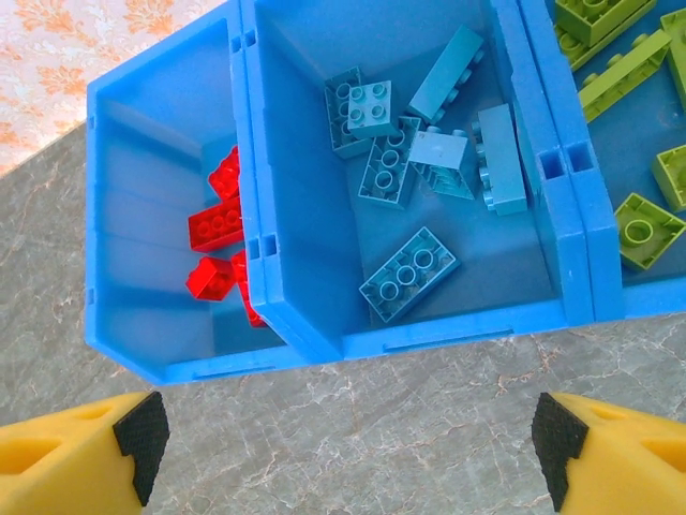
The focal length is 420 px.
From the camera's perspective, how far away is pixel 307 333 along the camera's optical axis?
0.794 feet

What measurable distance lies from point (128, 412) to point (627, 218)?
0.263 metres

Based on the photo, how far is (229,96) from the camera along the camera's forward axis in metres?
0.348

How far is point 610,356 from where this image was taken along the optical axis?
248 millimetres

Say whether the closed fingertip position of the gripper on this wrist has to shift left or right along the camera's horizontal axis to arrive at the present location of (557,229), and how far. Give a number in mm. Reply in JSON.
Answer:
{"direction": "right", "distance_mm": 85}

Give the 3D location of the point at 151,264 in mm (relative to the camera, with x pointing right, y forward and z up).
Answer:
(-156, 333, -8)

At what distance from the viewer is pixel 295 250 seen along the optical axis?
240 millimetres

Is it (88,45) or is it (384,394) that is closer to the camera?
(384,394)

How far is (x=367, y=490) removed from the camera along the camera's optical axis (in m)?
0.298

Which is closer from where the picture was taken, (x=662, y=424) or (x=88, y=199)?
(x=662, y=424)

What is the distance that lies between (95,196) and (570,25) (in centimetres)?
34.0

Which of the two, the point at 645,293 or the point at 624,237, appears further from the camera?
the point at 624,237

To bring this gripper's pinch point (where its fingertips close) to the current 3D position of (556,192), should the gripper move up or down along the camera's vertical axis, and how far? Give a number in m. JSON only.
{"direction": "up", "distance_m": 0.060}

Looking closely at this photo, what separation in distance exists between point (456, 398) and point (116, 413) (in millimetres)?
244

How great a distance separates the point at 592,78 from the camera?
246 mm

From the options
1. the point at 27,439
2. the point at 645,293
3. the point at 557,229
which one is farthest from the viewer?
the point at 645,293

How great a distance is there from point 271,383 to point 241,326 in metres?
0.056

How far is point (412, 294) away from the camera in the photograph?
0.289 meters

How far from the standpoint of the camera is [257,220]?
234mm

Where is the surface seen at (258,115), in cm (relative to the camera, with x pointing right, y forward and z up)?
(-5.2, 24.6, 8.1)

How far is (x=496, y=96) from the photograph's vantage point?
0.297 metres

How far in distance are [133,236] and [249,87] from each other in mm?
155

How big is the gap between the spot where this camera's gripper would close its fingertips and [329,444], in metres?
0.247

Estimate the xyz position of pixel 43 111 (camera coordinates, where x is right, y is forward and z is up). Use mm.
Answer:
(-380, 518, 178)

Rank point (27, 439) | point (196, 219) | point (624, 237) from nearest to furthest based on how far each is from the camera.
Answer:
point (27, 439), point (624, 237), point (196, 219)

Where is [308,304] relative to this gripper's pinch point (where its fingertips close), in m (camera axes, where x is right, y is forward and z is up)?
(-0.023, 0.145, 0.007)

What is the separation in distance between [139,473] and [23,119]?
2.011 feet
